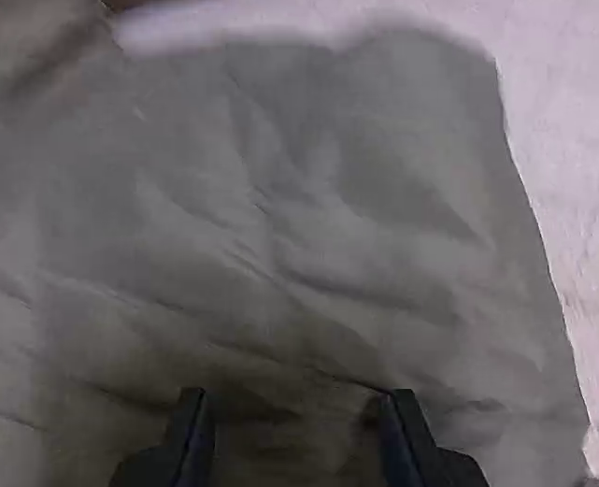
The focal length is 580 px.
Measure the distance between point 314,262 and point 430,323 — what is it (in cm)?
4.0

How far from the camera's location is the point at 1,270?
0.659 ft

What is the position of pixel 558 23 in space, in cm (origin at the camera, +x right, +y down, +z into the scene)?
(13.6, -11.6, 26.5)

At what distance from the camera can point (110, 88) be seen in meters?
0.248

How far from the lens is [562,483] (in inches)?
5.17

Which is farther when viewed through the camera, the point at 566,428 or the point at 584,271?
the point at 584,271

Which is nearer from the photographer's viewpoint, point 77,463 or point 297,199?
point 77,463

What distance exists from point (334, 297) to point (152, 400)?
60 millimetres

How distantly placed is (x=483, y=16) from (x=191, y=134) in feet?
0.565

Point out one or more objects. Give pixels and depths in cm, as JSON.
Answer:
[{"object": "jacket", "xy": [79, 264], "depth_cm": 19.2}]

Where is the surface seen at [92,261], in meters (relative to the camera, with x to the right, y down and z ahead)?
(-0.072, 0.006, 0.191)

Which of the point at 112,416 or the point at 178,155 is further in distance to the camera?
the point at 178,155

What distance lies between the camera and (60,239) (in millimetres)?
201

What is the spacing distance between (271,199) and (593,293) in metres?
0.115

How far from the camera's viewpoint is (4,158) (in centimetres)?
23.7

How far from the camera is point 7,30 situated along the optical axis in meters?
0.245

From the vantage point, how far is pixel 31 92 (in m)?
0.254

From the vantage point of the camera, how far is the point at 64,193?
0.214 metres
